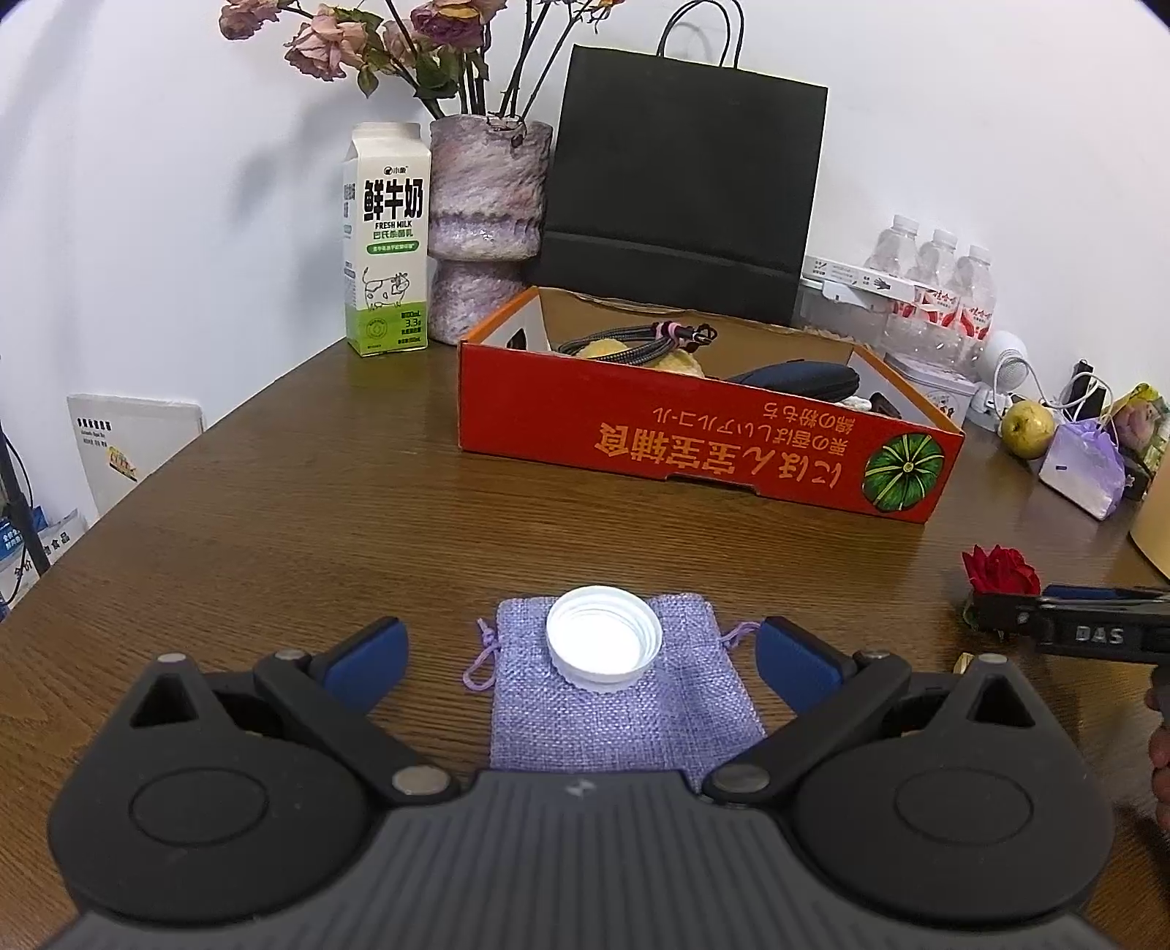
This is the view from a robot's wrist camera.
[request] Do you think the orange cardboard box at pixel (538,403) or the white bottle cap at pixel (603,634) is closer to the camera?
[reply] the white bottle cap
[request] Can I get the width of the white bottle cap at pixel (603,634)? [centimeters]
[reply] around 4.1 centimeters
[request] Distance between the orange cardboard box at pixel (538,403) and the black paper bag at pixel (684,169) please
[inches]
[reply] around 12.1 inches
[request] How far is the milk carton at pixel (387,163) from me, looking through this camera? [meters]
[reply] around 0.411 meters
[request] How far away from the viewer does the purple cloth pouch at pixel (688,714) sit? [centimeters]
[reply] around 18.2 centimeters
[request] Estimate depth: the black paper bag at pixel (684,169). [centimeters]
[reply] around 44.5 centimeters
